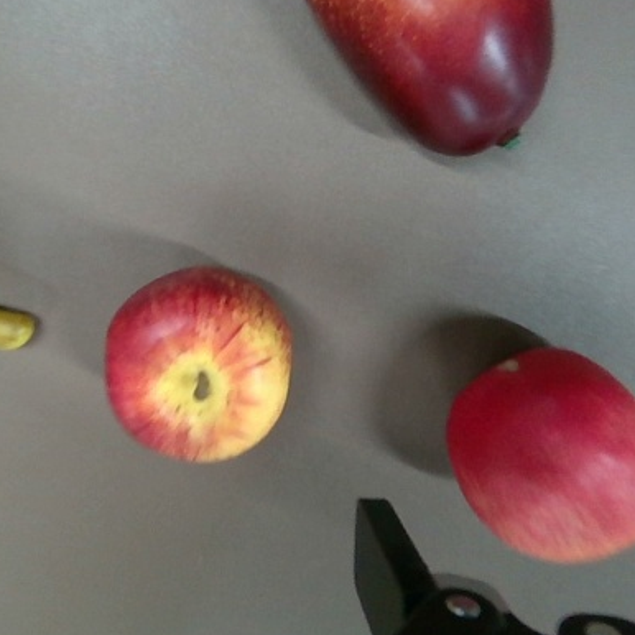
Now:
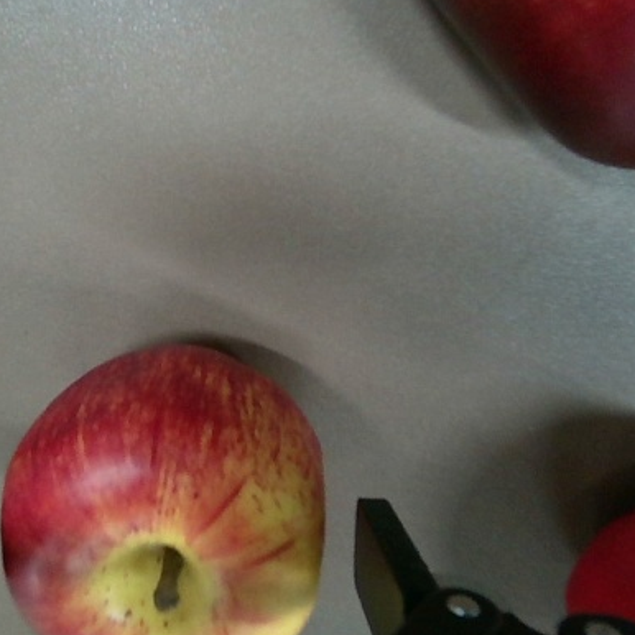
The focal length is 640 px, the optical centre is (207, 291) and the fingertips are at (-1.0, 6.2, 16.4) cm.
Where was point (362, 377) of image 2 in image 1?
[318, 294]
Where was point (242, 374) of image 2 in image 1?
[241, 279]
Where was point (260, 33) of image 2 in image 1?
[250, 81]
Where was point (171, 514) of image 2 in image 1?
[204, 340]
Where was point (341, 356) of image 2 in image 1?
[303, 280]
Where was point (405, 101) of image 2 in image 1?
[337, 121]
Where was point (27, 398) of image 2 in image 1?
[100, 314]
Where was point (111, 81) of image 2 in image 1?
[160, 109]
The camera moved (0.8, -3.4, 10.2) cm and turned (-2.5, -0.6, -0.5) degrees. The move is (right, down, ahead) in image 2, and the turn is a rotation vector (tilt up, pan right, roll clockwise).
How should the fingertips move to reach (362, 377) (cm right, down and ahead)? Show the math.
Same point in image 1: (318, 294)
Lens distortion: small
Corrected for the turn = (318, 294) rotated by (2.5, 0.6, 0.5) degrees = (325, 267)
Shift in y = 267 − 377 = -110 px
Pixels from centre = 267 − 291 = -24 px
Depth = (focal length × move down − pixels from centre × move ahead) / shift = (640 × (-3.4) − (-24) × 10.2) / (-110) = (-2176 − (-244.8)) / (-110) = -1931.2 / (-110) = 17.6 cm
Right of the camera = (x − centre x) × depth / focal length = (362 − 207) × 17.6 / 640 = 4.3 cm
Down from the camera = (y − centre y) × depth / focal length = (377 − 291) × 17.6 / 640 = 2.4 cm
Offset = (right, down, depth) − fingertips = (4.3, 2.4, 17.6) − (-1.0, 6.2, 16.4) = (5.3, -3.8, 1.2) cm
Is that point where the fingertips would close? no
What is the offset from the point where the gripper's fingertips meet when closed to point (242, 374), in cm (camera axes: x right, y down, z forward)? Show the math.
Same point in image 1: (241, 279)
Lens distortion: small
Corrected for the turn = (241, 279) rotated by (2.5, 0.6, 0.5) degrees = (248, 251)
Shift in y = 251 − 374 = -123 px
Pixels from centre = 251 − 291 = -40 px
Depth = (focal length × move down − pixels from centre × move ahead) / shift = (640 × (-3.4) − (-40) × 10.2) / (-123) = (-2176 − (-408)) / (-123) = -1768 / (-123) = 14.4 cm
Right of the camera = (x − centre x) × depth / focal length = (242 − 207) × 14.4 / 640 = 0.8 cm
Down from the camera = (y − centre y) × depth / focal length = (374 − 291) × 14.4 / 640 = 1.9 cm
Offset = (right, down, depth) − fingertips = (0.8, 1.9, 14.4) − (-1.0, 6.2, 16.4) = (1.8, -4.3, -2.0) cm
Is that point where the fingertips would close? no
